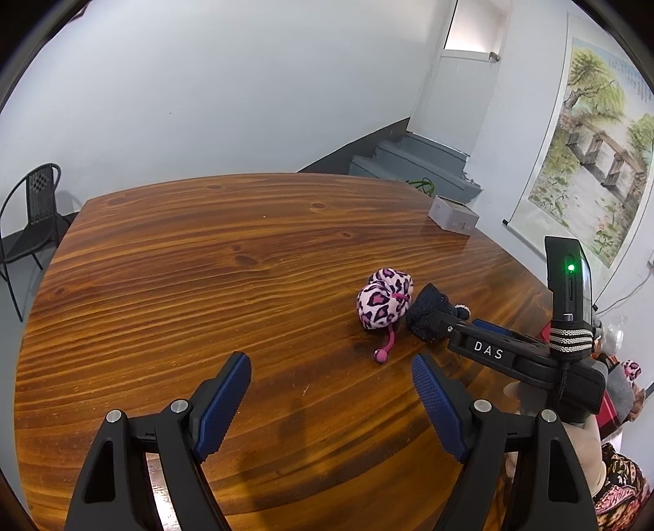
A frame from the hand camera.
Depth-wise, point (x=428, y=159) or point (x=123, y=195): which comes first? Point (x=123, y=195).
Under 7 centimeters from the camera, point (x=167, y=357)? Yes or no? No.
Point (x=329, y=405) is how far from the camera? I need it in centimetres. Approximately 18.3 centimeters.
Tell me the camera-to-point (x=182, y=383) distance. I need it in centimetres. Approximately 16.3 centimeters.
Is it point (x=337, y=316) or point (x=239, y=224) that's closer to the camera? Point (x=337, y=316).
